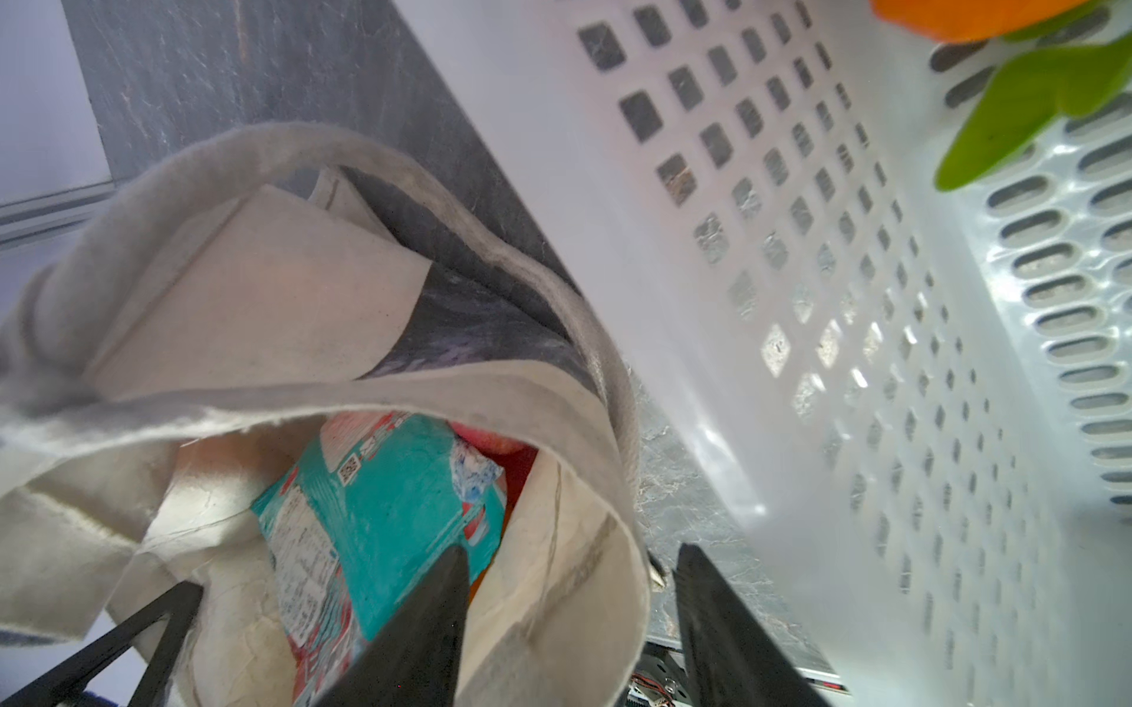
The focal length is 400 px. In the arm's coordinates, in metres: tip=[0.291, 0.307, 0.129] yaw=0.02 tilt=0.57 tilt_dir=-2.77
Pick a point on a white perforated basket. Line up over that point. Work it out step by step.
White perforated basket: pixel (796, 307)
Going straight down, the gripper lands at: (701, 320)
Offset right in the image ≈ 0.028 m
Offset up in the image ≈ 0.056 m
Image right, in the arm's axes = (cos(yaw), sin(yaw)) = (cos(0.02), sin(0.02)) = (1.000, 0.020)
Image up, in the arm's axes = (-sin(yaw), cos(yaw)) = (-0.020, 1.000)
Move = offset right * image right + offset up * image up = 0.028 * (1.000, 0.020) + 0.056 * (-0.020, 1.000) = (0.027, 0.057) m
Goal = tip + move = (0.291, 0.307) + (0.027, 0.057) = (0.318, 0.364) m
Distance to move = sqrt(0.027^2 + 0.057^2) = 0.063 m
Lined up to begin with (within 0.02 m)? 0.063 >= 0.02, so no
